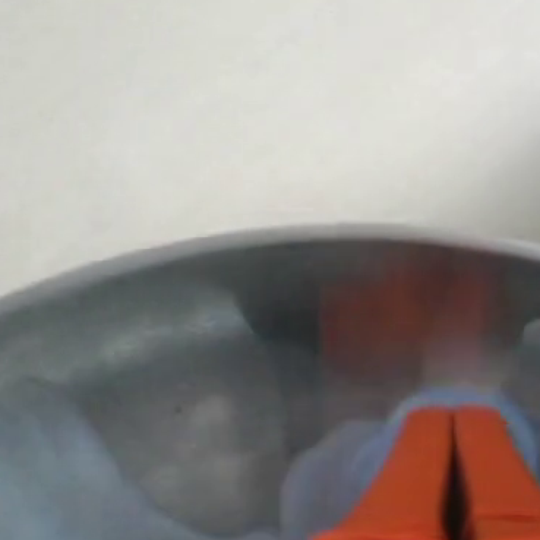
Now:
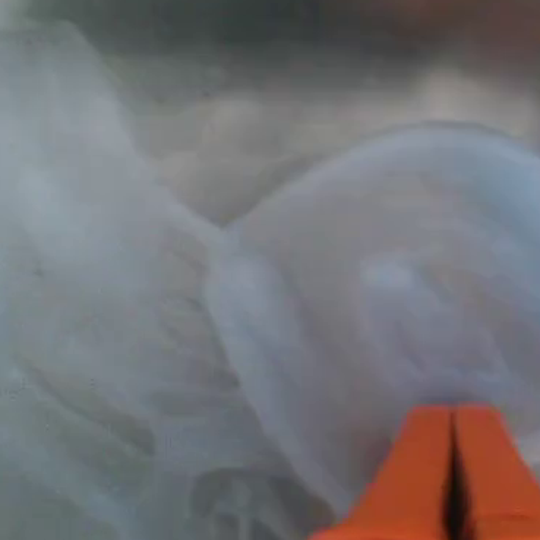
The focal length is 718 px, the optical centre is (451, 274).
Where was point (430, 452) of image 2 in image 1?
on the gripper
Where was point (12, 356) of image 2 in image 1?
out of view
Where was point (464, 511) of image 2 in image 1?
on the gripper
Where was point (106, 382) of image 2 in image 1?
out of view
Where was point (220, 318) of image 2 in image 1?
out of view
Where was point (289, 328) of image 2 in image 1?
out of view
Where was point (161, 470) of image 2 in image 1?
out of view
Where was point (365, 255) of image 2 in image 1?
hidden
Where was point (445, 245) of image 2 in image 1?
hidden
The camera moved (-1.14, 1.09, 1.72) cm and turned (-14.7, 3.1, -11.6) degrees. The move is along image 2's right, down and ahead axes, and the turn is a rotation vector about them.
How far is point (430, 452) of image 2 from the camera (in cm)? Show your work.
Same point in image 1: it moves with the camera, so can't triangulate
Estimated depth ~ 9.8 cm
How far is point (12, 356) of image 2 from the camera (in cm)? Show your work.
Same point in image 1: out of view, so can't triangulate
Estimated depth ~ 11.2 cm
